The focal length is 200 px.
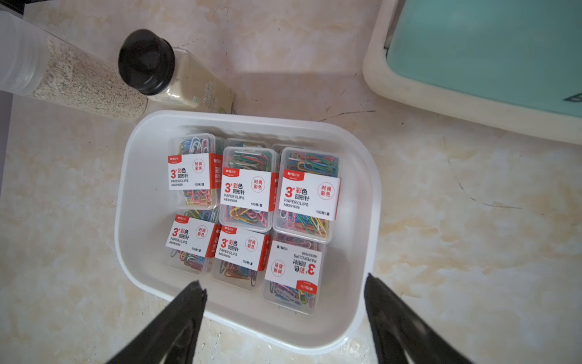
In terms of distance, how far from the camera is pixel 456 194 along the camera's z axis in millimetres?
184

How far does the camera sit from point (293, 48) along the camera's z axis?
0.768 ft

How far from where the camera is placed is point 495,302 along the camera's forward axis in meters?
0.174

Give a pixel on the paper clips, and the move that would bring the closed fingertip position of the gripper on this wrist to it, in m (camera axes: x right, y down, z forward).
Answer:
[249,188], offset (-0.034, -0.041, 0.092)

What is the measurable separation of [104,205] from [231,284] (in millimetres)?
249

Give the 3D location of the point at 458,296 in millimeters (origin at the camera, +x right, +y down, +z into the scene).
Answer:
(155, 99, 181)

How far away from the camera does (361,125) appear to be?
0.683 ft

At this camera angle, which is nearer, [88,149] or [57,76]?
[57,76]

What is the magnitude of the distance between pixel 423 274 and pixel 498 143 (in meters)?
0.126

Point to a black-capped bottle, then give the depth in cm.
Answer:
[146, 61], 15.7 cm

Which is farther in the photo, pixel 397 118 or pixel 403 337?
pixel 397 118

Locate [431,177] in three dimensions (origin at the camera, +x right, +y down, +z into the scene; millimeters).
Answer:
(136, 0, 189)

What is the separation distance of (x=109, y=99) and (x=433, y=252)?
38.6cm

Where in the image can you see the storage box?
[362, 240]

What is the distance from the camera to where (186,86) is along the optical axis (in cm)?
17.5

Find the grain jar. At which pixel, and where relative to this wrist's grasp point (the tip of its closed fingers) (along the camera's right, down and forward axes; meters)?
[63, 79], offset (-0.224, -0.143, 0.109)

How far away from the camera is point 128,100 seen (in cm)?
26.6

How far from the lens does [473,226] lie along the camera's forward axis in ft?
0.589

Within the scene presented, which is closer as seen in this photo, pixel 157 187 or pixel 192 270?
pixel 192 270

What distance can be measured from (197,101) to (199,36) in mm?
135

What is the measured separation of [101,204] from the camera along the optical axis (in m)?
0.310
